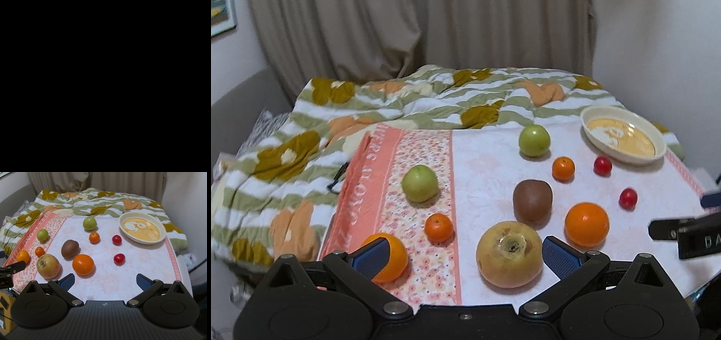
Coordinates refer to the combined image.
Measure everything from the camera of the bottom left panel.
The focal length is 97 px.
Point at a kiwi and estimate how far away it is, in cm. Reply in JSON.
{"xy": [69, 248], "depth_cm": 27.5}
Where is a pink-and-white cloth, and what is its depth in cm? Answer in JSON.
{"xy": [107, 285], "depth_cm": 24.0}
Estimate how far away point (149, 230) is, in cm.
36.9
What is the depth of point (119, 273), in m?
0.261
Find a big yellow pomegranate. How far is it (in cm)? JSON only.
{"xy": [48, 267], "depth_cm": 21.7}
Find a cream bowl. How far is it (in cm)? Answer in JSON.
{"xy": [161, 226], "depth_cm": 35.6}
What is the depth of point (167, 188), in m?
0.878
